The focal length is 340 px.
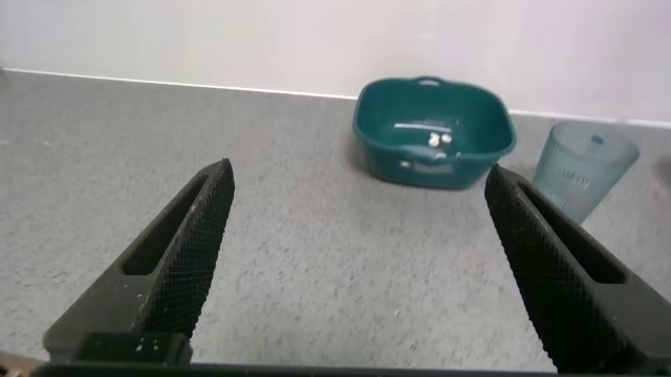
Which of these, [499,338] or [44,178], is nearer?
[499,338]

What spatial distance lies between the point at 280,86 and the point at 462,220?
0.459 meters

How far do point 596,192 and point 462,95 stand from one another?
0.245m

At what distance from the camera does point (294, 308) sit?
341 millimetres

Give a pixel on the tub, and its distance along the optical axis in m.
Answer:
[434, 130], 0.570 m

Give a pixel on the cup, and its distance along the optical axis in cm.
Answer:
[582,169], 35.5 cm

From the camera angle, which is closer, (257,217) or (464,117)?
(257,217)

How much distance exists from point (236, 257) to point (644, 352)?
1.220ft

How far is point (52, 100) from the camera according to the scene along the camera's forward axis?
0.690m

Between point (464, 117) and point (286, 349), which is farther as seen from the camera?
point (464, 117)

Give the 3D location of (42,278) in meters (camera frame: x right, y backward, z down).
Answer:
(-0.318, -0.372, 0.101)

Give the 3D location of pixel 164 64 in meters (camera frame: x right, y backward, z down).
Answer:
(-0.356, -0.726, -0.266)

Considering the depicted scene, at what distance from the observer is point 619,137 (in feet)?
1.251

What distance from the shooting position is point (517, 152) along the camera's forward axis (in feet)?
1.740

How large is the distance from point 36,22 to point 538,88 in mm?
1035

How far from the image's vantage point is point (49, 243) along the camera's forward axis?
408mm

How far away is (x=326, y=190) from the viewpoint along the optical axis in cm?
47.6

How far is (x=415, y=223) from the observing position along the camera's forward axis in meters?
0.427

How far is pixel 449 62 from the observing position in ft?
1.981
